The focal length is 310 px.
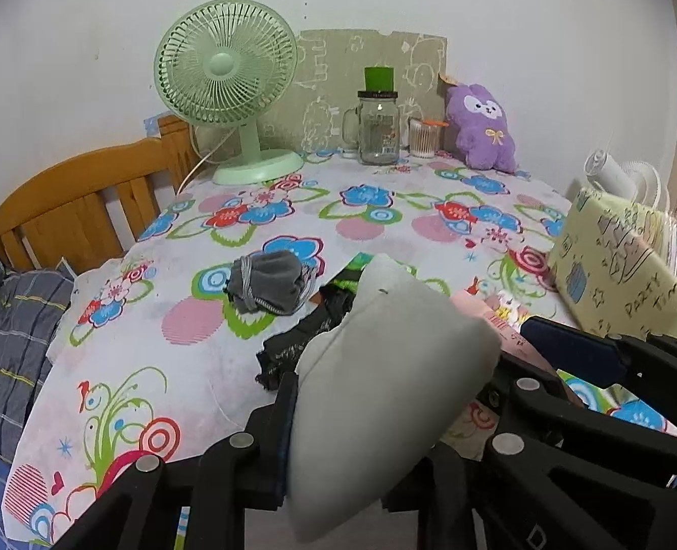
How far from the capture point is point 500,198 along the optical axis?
0.425m

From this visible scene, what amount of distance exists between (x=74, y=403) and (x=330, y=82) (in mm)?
678

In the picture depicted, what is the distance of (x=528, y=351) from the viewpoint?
0.377ft

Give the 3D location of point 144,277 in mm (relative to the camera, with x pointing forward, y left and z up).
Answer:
(286, 207, 1)

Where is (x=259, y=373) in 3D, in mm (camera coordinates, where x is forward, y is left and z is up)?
(189, 51, -63)

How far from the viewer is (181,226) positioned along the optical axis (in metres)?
0.386

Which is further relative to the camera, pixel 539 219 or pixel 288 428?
pixel 539 219

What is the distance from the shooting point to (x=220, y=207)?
423 millimetres

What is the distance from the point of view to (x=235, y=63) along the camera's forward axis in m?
0.345

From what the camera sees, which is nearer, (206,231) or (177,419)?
(177,419)

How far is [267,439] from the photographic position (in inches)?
2.85

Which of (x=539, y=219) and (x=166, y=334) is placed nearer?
(x=166, y=334)

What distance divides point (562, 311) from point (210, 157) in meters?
0.700

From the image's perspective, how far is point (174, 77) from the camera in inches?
13.57

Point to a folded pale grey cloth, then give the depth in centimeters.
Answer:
[391,379], 5.8 centimeters

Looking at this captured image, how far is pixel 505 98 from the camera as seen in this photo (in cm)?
58.9

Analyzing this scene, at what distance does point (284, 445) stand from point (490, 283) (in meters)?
0.243

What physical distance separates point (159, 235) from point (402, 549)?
1.388 feet
